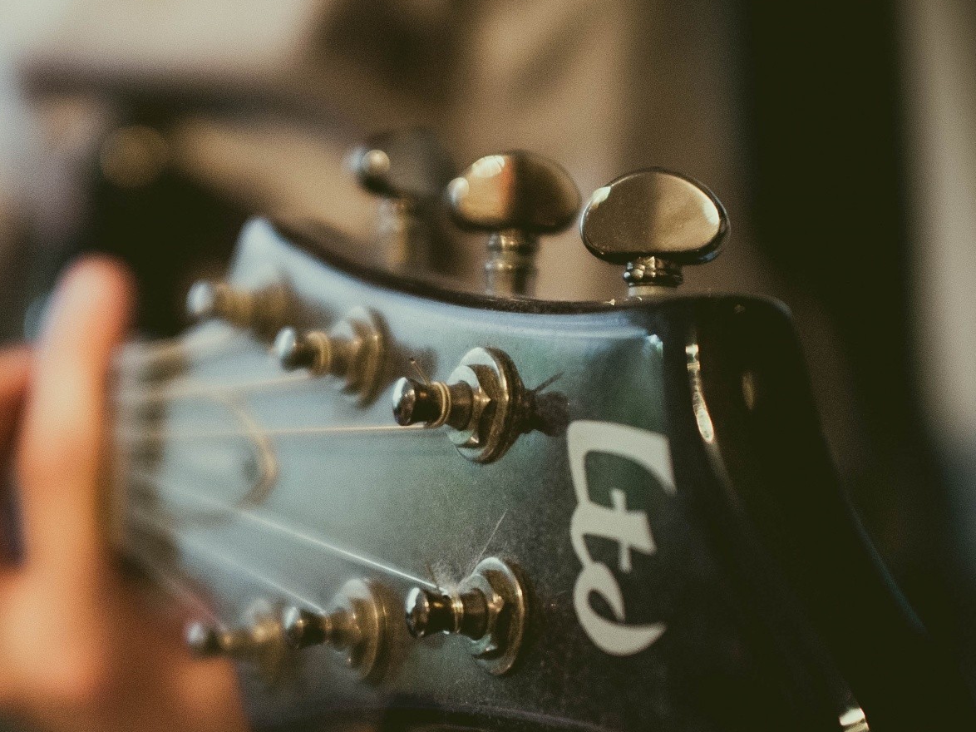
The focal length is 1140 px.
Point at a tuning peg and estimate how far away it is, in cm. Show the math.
Position in the image: (653, 227)
Opposite edges: (582, 229), (728, 225)
Apparent size = √((728 - 582)² + (229 - 225)²) = 146 px
Physical size ≈ 2.0 cm
Distance from the camera = focal length × physical size / apparent size = 1140 × 2.0 / 146 = 15.6 cm
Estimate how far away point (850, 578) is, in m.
0.145
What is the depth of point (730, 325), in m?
0.146
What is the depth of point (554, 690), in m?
0.171
